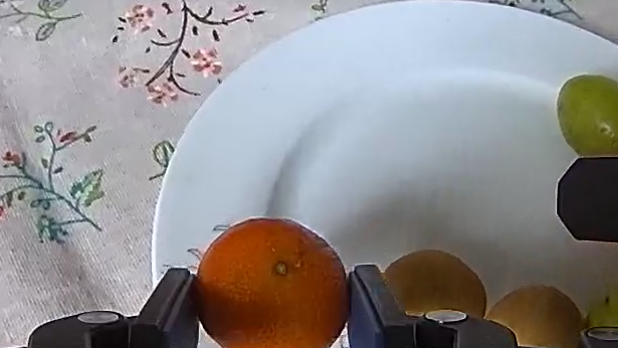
If the camera had to dodge the fruit at <603, 120>, which way should it dodge, right or left? -> left
From the viewpoint of someone looking back toward the camera, is the orange at <273, 288> right of the fruit at <603, 120>? -> yes
Rotating the picture 90 degrees counterclockwise, which would sit farther right, the fruit at <603, 120> or the orange at <273, 288>? -> the orange
